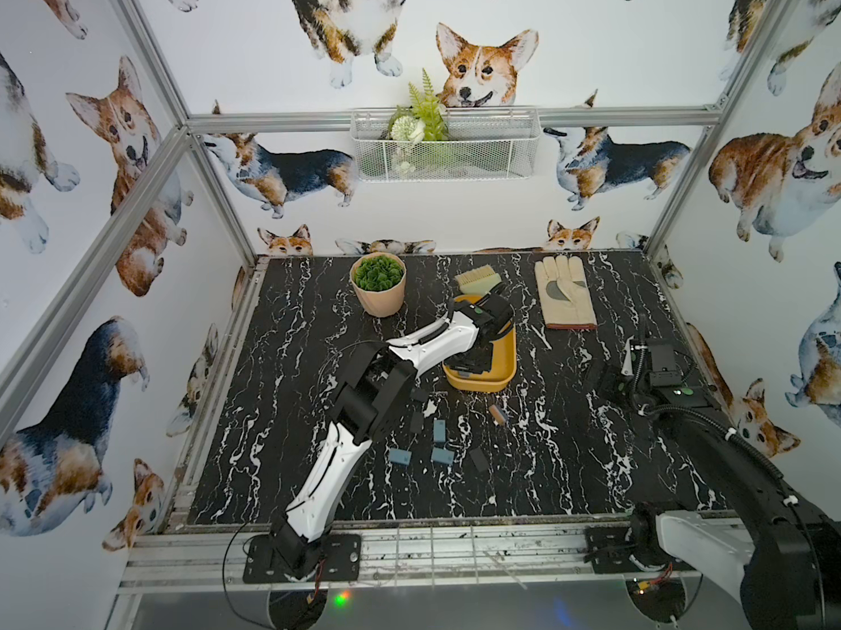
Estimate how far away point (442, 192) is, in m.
1.12
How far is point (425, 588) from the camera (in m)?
0.74
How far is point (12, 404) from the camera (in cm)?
51.4
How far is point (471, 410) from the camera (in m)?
0.93
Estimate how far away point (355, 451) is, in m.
0.60
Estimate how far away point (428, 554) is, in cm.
76.5
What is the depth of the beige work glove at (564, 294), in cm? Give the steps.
Edges: (541, 298), (588, 289)
Physical size ≈ 12.9 cm
Apparent size = √((588 − 541)² + (298 − 289)²) = 48 px
Focal length ≈ 420 px
Depth = focal length × physical size ÷ apparent size = 420 × 12.9 ÷ 48 = 112.9 cm
